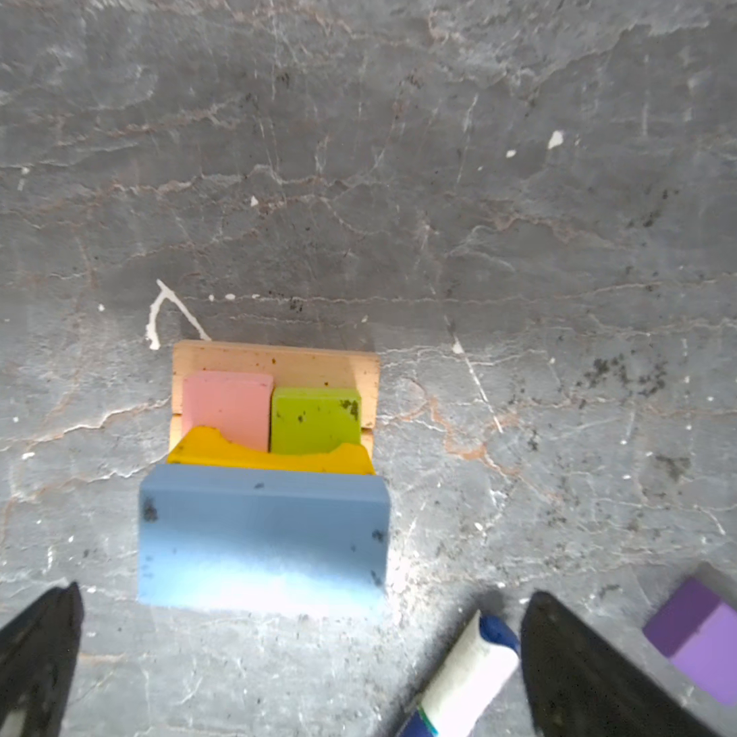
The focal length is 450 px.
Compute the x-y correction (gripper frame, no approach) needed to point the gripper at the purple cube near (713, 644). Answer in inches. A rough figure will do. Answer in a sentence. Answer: It's 6 inches to the right and 3 inches down in the gripper's frame.
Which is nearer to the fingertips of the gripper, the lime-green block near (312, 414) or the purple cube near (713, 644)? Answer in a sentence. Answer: The lime-green block is nearer.
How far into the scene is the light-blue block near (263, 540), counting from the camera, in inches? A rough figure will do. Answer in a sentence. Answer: I'd estimate 4 inches.
